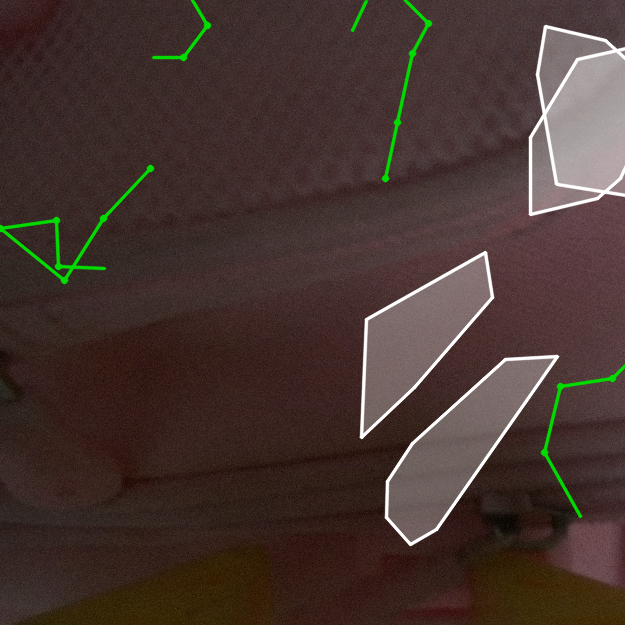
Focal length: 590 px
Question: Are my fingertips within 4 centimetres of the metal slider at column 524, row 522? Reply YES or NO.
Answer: YES

